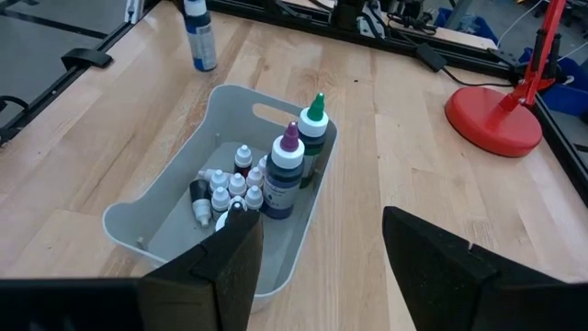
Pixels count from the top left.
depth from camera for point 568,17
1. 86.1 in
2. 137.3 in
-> 2
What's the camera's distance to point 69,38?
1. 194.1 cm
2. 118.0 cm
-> 1
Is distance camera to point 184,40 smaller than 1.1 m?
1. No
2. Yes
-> 2
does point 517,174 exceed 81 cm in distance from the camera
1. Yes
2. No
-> 2
